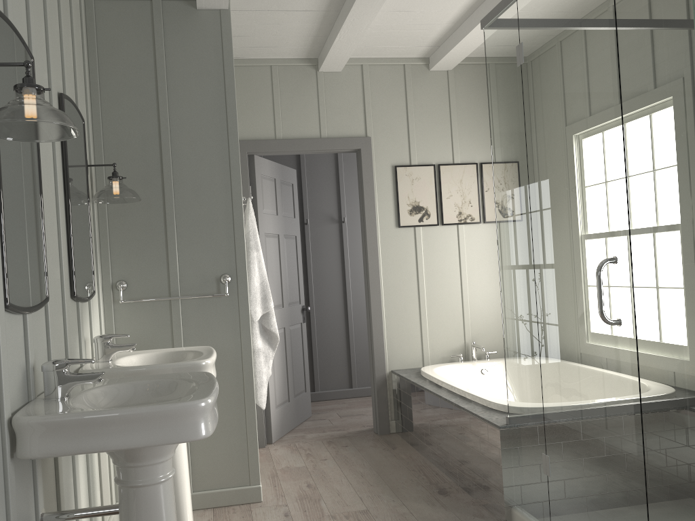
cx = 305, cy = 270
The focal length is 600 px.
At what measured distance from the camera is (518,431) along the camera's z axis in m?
2.71

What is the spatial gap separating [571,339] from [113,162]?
93.0 inches

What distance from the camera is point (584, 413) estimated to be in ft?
7.26

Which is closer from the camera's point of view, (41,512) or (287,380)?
(41,512)

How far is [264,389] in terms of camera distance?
134 inches

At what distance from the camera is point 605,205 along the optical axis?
79.6 inches

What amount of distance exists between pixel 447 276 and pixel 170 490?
3118 millimetres

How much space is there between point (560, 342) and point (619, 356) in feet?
1.11

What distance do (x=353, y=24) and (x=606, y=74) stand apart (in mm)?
1920

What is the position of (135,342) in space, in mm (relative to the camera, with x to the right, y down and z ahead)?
(-900, 383, 3171)

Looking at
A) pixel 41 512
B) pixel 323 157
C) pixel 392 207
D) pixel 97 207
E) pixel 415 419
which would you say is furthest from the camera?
pixel 323 157

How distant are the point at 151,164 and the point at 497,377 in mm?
2803

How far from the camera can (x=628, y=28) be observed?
186 cm

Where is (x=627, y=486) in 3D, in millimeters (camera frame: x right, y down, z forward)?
(1073, 722, 2001)

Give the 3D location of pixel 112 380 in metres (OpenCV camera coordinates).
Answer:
(-0.68, 0.39, 2.10)

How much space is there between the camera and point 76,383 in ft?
6.01

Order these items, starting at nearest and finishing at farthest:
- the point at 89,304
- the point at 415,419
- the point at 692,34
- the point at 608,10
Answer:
the point at 692,34
the point at 608,10
the point at 89,304
the point at 415,419

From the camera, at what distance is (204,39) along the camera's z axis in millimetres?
3247

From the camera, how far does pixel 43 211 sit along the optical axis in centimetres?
202

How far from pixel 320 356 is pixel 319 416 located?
0.74 meters

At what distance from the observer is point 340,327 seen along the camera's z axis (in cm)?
573

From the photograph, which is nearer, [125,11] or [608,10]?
[608,10]
